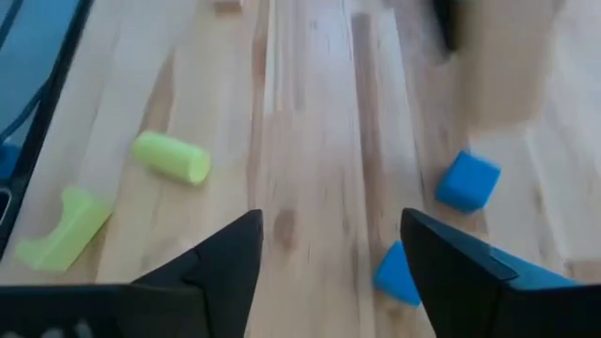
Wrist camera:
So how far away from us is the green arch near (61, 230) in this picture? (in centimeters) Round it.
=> It's 23 centimeters away.
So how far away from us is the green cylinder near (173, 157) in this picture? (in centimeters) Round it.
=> It's 25 centimeters away.
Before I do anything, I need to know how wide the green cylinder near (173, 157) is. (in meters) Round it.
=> Looks like 0.03 meters.
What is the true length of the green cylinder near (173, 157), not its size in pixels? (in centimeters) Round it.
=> Probably 7 centimeters.
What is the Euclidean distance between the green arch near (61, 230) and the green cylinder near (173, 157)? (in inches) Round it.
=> The distance is about 4 inches.
